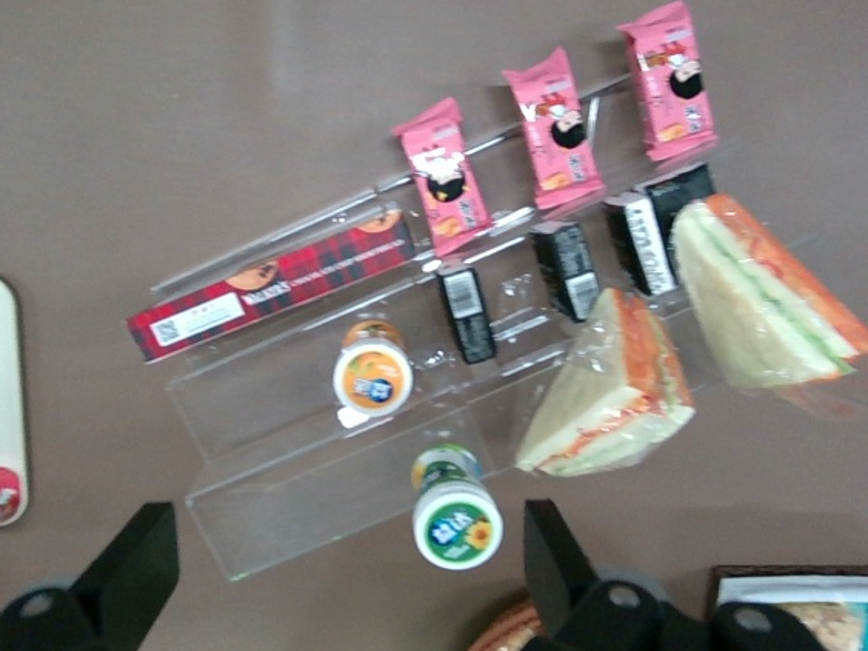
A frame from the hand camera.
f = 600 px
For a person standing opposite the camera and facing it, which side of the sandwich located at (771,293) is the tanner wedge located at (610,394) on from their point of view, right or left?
right
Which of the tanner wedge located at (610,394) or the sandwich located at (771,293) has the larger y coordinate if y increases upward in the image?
the sandwich
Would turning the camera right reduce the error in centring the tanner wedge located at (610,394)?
yes
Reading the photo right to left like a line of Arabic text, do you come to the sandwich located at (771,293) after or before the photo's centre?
before
